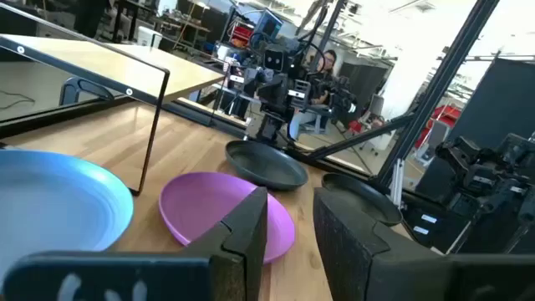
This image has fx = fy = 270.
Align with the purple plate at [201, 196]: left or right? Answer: Left
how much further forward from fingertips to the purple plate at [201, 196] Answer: Around 28.5 centimetres
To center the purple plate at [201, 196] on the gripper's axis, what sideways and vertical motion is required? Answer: 11.8 centimetres left, 15.6 centimetres down
